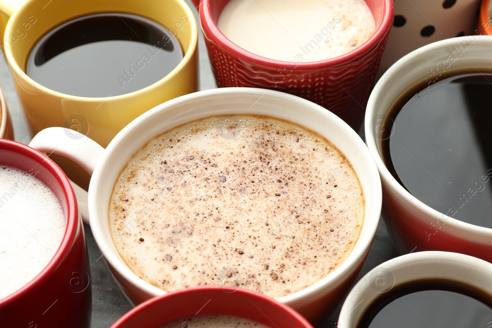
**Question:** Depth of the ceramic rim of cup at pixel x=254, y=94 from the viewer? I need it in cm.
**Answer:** 37.3 centimeters

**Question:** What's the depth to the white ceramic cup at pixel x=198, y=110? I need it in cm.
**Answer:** 37.6 centimeters

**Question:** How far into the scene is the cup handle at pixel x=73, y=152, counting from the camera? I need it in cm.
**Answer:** 34.9 centimeters

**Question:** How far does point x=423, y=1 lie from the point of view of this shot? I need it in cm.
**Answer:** 41.0 centimeters

